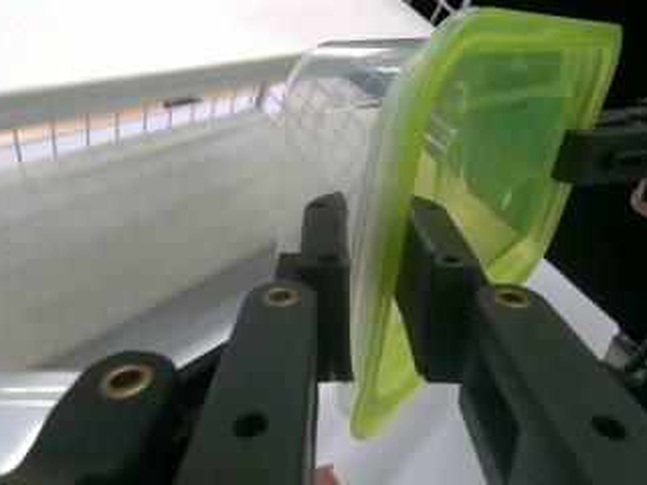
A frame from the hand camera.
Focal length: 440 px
foreground pick, pixel (x=453, y=31) vs pixel (x=191, y=273) ... pixel (x=453, y=31)
foreground pick, pixel (x=389, y=279) vs pixel (x=112, y=182) ... pixel (x=389, y=279)
foreground pick, pixel (x=69, y=195) vs pixel (x=336, y=298) ... pixel (x=336, y=298)
distance camera to pixel (x=185, y=233) (cm) ... 36.2
